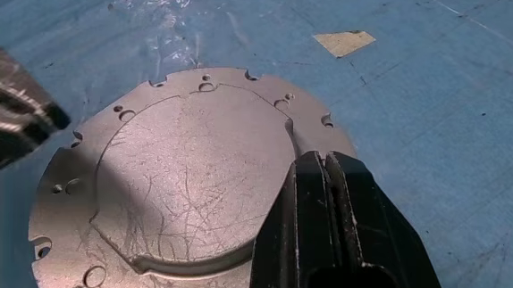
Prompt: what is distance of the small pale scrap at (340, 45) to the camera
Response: about 19.6 centimetres

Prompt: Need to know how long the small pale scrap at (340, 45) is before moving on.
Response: about 2.7 centimetres

